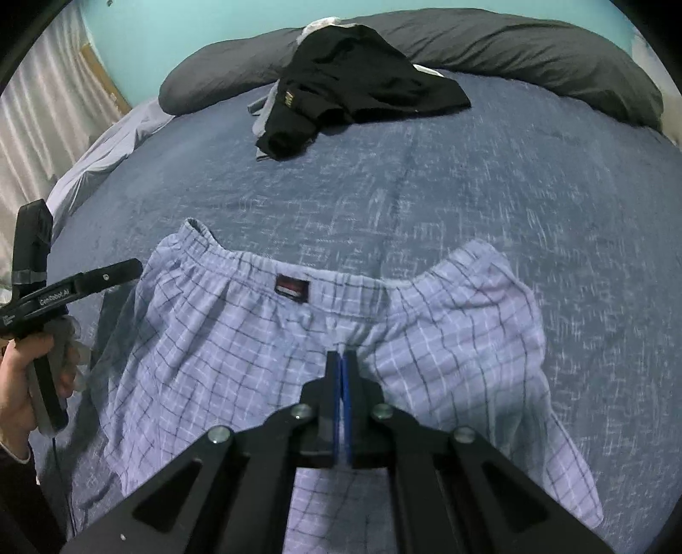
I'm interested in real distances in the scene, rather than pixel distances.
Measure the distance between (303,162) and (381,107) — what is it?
0.459 feet

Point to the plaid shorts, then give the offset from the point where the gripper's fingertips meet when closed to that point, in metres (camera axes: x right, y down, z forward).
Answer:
[264, 341], offset (-0.048, -0.006, 0.029)

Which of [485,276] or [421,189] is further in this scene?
[421,189]

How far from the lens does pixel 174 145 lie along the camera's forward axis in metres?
0.514

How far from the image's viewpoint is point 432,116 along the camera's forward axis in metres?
0.300

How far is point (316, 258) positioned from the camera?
0.196 metres

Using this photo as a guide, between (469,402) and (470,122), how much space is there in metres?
0.360

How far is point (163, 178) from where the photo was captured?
0.387 m

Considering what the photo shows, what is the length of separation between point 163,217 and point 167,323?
20.1 centimetres

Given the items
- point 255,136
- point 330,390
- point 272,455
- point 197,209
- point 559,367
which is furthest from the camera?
point 255,136

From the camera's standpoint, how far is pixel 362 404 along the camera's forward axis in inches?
3.46

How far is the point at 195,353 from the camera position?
16.3 cm

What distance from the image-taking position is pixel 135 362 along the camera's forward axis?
17.0 centimetres

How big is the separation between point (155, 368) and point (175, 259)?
0.104 m

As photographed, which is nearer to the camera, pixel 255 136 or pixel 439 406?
pixel 439 406

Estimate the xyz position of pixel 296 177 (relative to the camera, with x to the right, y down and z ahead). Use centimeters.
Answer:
(-4.8, -12.6, 26.5)

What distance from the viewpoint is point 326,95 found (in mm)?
308

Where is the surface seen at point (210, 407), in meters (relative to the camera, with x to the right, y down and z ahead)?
(-0.083, 0.074, 0.142)
